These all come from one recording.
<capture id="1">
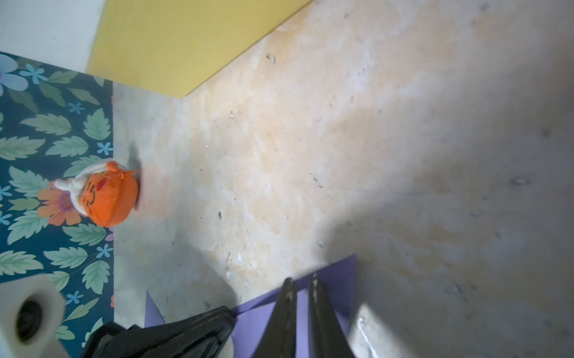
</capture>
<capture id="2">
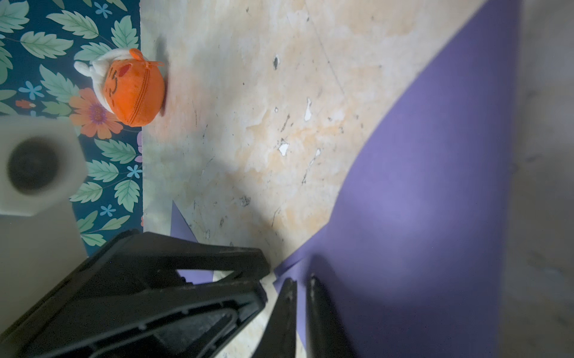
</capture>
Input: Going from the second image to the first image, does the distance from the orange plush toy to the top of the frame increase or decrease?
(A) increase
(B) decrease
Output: A
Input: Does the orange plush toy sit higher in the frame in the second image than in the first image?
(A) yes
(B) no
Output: A
